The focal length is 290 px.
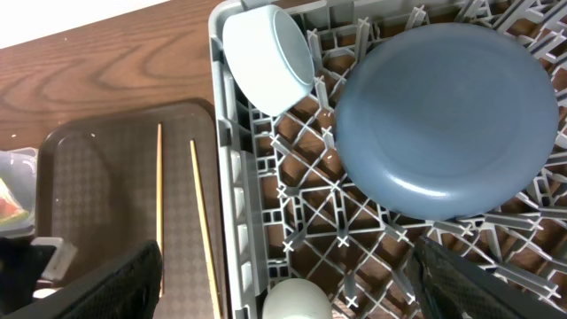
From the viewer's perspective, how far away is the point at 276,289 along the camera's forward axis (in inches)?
11.65

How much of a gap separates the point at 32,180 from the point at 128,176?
17.5cm

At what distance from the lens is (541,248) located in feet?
0.99

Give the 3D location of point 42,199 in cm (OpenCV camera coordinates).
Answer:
(-37.1, 6.5, 44.4)

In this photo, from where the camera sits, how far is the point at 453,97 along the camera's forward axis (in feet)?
0.81

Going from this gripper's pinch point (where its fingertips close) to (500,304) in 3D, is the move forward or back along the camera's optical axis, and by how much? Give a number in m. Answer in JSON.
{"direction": "back", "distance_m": 0.037}

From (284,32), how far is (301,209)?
0.20 metres

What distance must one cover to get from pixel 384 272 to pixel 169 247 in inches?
11.11

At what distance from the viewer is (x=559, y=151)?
0.980 ft

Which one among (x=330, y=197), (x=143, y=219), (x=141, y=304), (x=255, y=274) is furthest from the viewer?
(x=143, y=219)

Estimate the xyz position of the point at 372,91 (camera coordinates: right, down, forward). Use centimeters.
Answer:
(8.6, -6.2, 27.0)

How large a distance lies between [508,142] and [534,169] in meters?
0.04

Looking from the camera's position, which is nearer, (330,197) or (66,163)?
(330,197)

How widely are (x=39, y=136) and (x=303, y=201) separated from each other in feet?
1.49

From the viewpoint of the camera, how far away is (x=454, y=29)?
0.26 meters

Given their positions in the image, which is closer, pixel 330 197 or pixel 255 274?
pixel 255 274

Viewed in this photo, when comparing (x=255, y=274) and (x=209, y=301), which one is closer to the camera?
(x=255, y=274)

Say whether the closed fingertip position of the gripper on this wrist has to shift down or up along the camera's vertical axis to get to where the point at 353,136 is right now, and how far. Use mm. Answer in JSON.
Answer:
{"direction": "up", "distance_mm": 56}

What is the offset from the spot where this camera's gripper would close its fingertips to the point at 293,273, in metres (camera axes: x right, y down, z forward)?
(0.016, 0.105, 0.254)

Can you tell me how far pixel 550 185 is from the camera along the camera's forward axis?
0.30 m

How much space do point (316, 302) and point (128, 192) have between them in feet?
1.02

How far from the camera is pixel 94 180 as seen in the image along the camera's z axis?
43.7cm

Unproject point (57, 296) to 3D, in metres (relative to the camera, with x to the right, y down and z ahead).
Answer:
(-0.047, 0.029, 0.060)

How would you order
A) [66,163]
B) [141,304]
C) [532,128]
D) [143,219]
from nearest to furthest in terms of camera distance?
1. [141,304]
2. [532,128]
3. [143,219]
4. [66,163]

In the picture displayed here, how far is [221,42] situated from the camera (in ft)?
1.06

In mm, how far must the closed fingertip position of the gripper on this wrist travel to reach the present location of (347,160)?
208

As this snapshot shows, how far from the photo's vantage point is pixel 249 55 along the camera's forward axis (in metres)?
0.27
